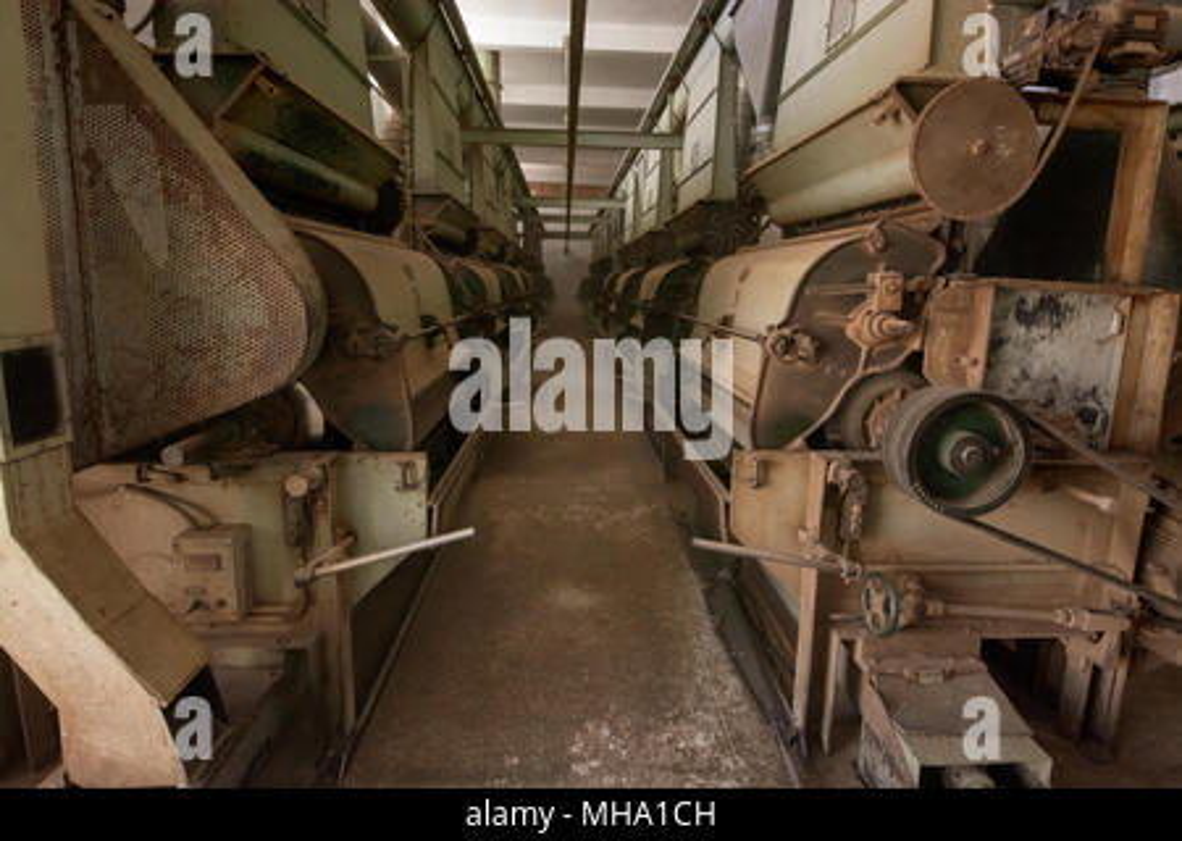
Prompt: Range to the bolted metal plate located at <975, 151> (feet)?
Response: 5.2 feet.

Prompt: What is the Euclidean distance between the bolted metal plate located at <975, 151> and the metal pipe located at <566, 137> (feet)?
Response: 9.5 feet.

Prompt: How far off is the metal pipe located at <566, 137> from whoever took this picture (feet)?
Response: 13.5 feet.

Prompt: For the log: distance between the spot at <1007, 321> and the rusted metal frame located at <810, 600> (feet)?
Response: 2.7 feet.

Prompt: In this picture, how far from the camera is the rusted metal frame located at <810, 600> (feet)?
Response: 6.0 feet.

